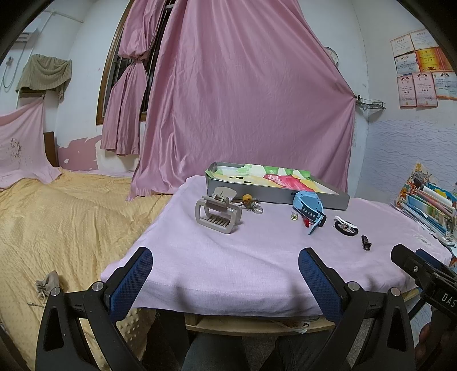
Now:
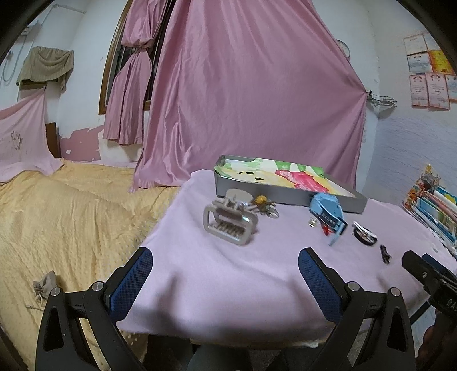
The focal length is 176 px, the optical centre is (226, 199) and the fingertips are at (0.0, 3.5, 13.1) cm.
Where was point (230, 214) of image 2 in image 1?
[217, 207]
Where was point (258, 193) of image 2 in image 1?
[244, 192]
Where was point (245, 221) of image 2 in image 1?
[230, 212]
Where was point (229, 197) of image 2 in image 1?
[217, 193]
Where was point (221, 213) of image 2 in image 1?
[210, 206]
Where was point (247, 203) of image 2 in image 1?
[232, 198]
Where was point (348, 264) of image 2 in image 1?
[328, 251]
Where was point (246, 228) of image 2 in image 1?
[231, 218]
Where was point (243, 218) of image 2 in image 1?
[228, 209]
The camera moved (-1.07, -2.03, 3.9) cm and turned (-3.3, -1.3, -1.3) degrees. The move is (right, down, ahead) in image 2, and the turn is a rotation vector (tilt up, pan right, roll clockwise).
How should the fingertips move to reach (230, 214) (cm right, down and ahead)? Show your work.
Match in image 1: (217, 207)
Lens distortion: small
Without the rotation = (217, 207) rotated by (3.3, 1.3, 1.3) degrees = (221, 197)
Shift in y = 197 - 214 = -17 px
Pixels from centre = 197 - 199 = -2 px
Depth = (focal length * move down - pixels from centre * move ahead) / shift = (176 * (-2.03) - (-2) * 3.9) / (-17) = (-357.28 - (-7.8)) / (-17) = -349.48 / (-17) = 20.6 cm
Right of the camera ~ 0.5 cm
Down from the camera ~ 1.9 cm
From the fingertips = (right, down, depth) - fingertips = (0.5, 1.9, 20.6) - (0.0, 3.5, 13.1) = (0.5, -1.6, 7.5) cm
If I closed now, would that point be between the fingertips? no
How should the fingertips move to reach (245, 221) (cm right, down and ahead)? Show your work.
Match in image 1: (230, 212)
Lens distortion: small
Without the rotation = (230, 212) rotated by (3.3, 1.3, 1.3) degrees = (234, 202)
Shift in y = 202 - 221 = -19 px
Pixels from centre = 202 - 199 = 3 px
Depth = (focal length * move down - pixels from centre * move ahead) / shift = (176 * (-2.03) - 3 * 3.9) / (-19) = (-357.28 - 11.7) / (-19) = -368.98 / (-19) = 19.4 cm
Right of the camera = (x - centre x) * depth / focal length = (245 - 226) * 19.4 / 176 = 2.1 cm
Down from the camera = (y - centre y) * depth / focal length = (221 - 199) * 19.4 / 176 = 2.4 cm
From the fingertips = (right, down, depth) - fingertips = (2.1, 2.4, 19.4) - (0.0, 3.5, 13.1) = (2.1, -1.1, 6.3) cm
If I closed now, would that point be between the fingertips? no
